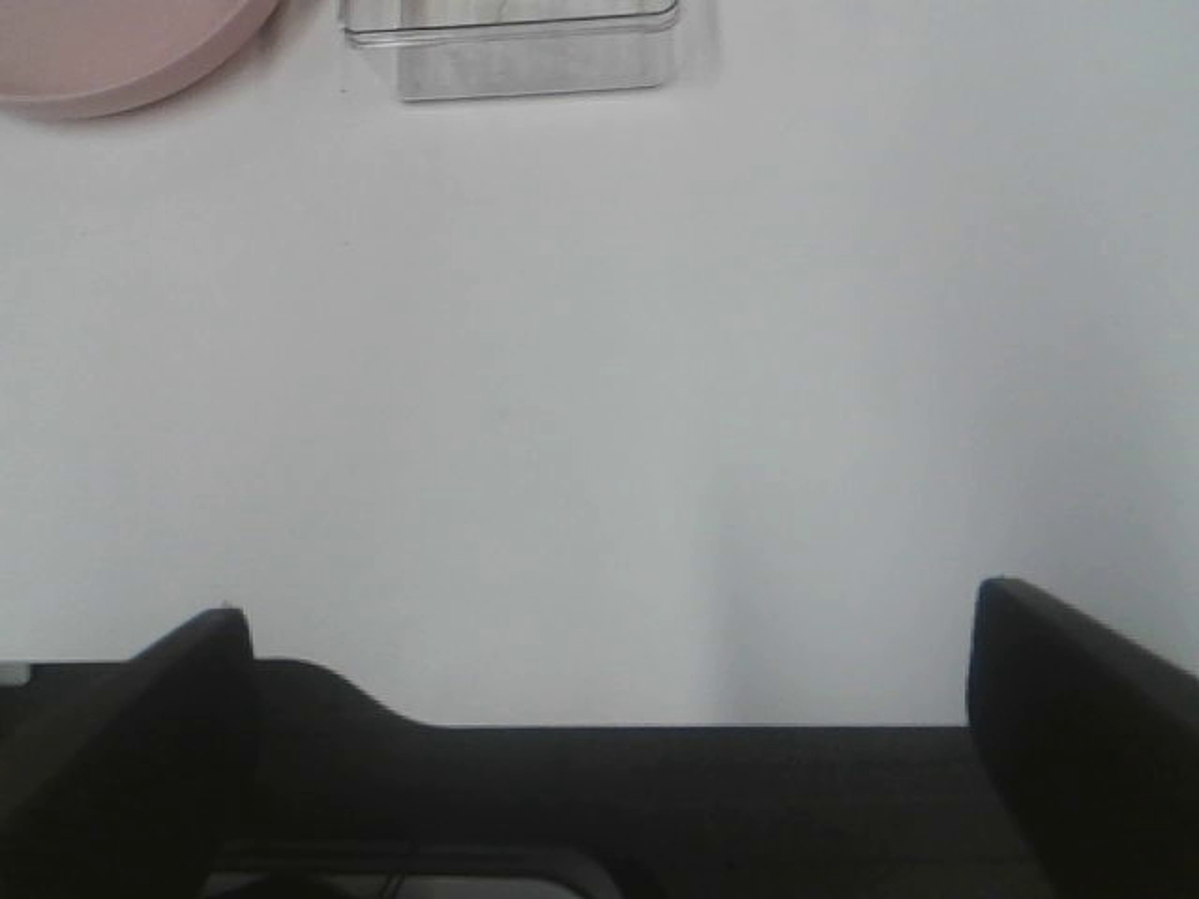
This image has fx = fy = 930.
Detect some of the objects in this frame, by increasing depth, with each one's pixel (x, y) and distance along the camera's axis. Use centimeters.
clear plastic container: [441, 49]; 36.9 cm
pink round plate: [59, 58]; 42.3 cm

